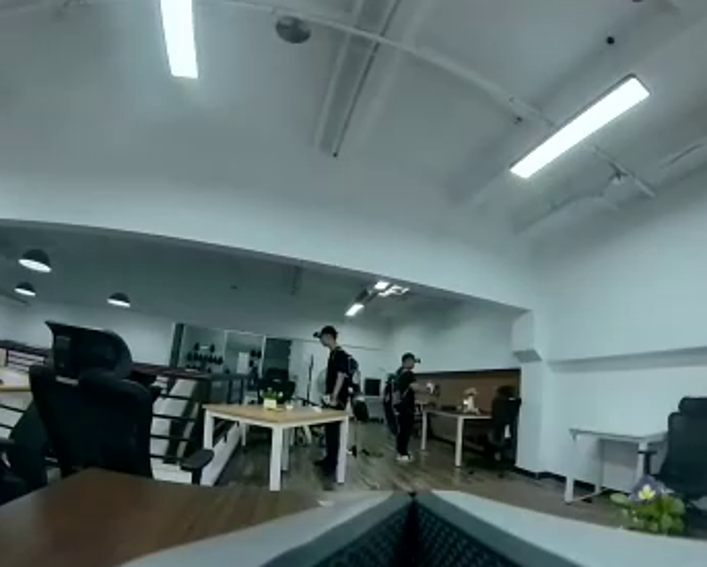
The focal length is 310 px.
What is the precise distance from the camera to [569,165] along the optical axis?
2.585 metres

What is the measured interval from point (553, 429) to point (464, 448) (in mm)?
1734

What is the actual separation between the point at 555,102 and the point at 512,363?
3187 millimetres

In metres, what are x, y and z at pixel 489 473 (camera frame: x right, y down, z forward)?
(1.676, 2.373, 3.180)

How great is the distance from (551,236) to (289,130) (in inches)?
130.86

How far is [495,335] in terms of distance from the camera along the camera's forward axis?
4226mm

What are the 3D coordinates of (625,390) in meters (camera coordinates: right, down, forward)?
(2.617, 0.967, 2.182)

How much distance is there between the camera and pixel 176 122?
2.931 meters

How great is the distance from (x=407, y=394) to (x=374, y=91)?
144.06 inches

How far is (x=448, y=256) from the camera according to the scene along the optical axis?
3.334 meters

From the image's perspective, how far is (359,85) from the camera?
2.412m

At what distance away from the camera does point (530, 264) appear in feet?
11.857

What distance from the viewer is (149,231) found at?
8.641 feet

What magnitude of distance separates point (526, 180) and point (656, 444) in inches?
114.40

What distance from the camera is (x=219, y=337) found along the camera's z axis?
4.785 m

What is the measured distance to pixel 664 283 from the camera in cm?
196.2

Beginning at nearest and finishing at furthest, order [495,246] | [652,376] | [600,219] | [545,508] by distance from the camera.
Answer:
1. [545,508]
2. [652,376]
3. [600,219]
4. [495,246]

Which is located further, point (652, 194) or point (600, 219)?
point (600, 219)

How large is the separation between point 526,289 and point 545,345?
0.737 metres

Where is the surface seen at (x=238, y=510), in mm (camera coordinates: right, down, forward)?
(-258, 460, 533)

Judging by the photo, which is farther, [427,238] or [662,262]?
[427,238]

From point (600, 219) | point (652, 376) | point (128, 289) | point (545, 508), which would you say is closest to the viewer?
point (545, 508)

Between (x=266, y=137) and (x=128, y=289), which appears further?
(x=128, y=289)
